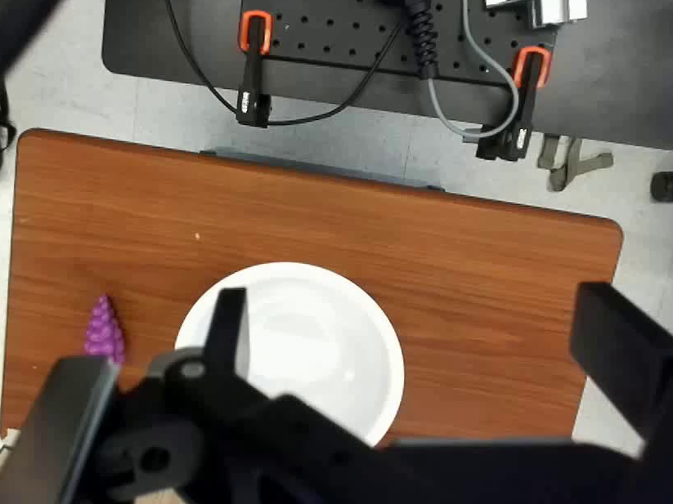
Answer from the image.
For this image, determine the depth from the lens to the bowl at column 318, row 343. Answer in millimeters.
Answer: 599 millimeters or so.
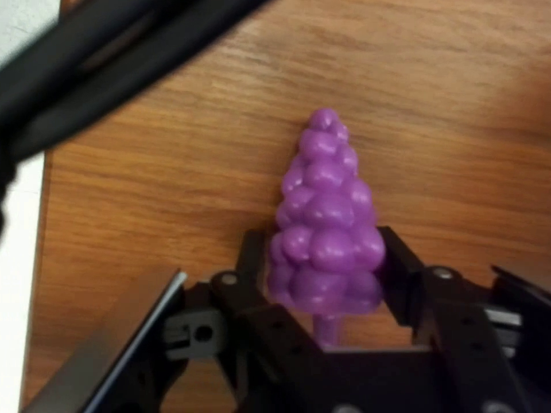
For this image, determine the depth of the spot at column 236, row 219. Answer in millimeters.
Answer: 165 millimeters or so.
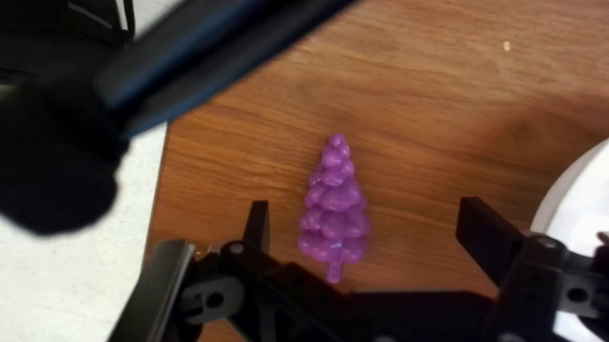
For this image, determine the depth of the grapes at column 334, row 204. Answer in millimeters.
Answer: 181 millimeters or so.
